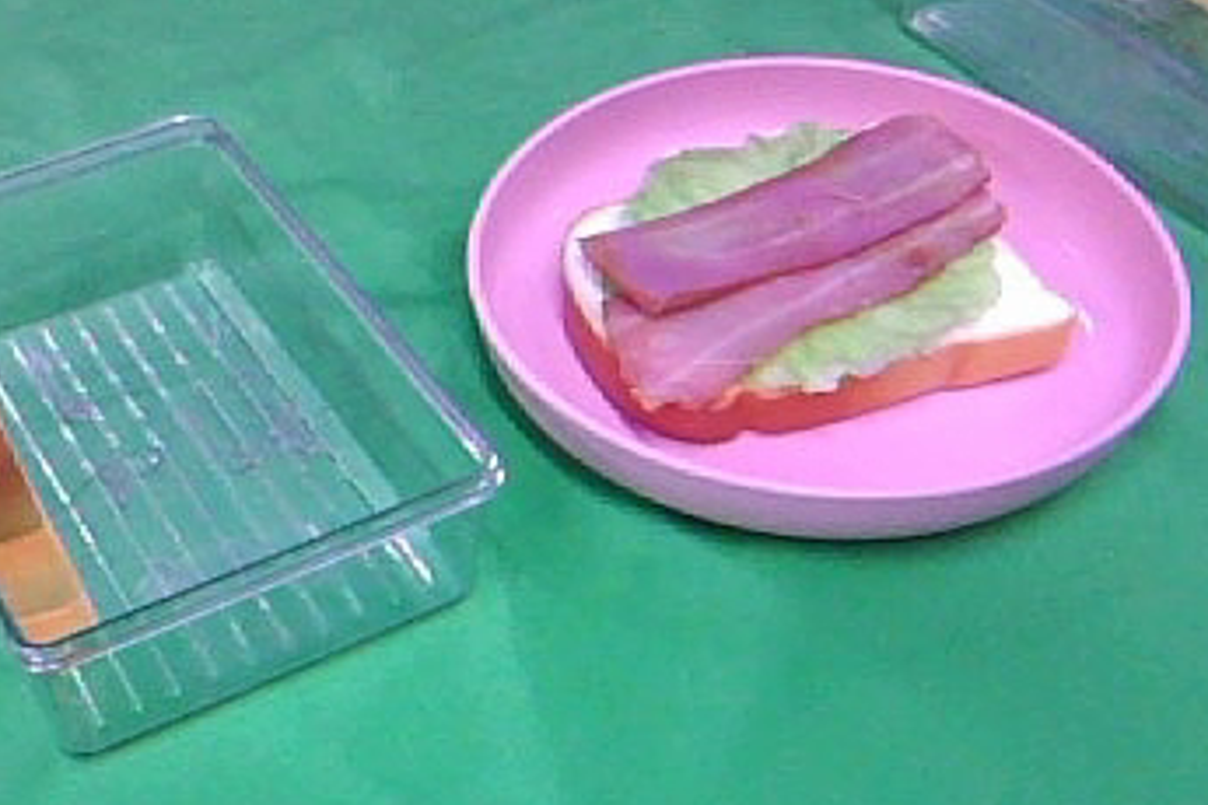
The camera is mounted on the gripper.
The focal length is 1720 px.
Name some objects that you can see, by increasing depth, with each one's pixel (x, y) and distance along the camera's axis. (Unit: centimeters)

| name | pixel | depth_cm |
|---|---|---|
| bacon slice | [695, 355] | 49.3 |
| pink plate | [936, 463] | 49.8 |
| green lettuce leaf | [870, 341] | 49.8 |
| bread slice | [1027, 330] | 50.5 |
| bacon slice | [891, 176] | 51.6 |

